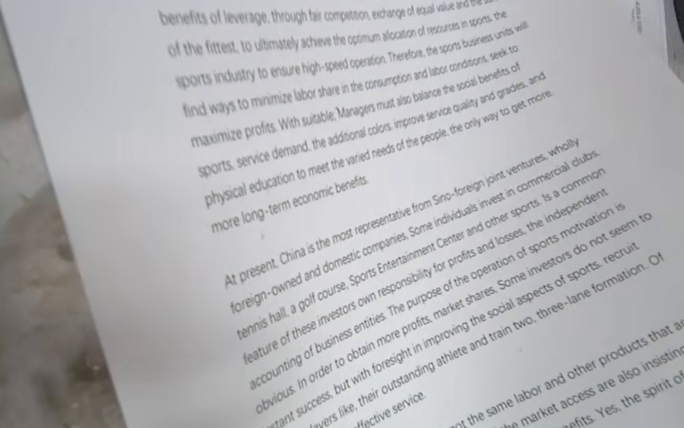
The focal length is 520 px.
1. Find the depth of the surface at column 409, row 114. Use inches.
Somewhere near 6.9 in.
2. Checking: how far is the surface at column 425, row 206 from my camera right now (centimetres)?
16.9 cm, roughly.
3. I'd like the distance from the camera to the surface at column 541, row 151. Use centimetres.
Depth: 19.4 cm.
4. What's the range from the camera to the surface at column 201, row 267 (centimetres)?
11.7 cm or so.
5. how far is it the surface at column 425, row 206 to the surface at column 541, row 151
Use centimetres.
It's about 5.1 cm.
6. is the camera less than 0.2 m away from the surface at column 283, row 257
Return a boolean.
true
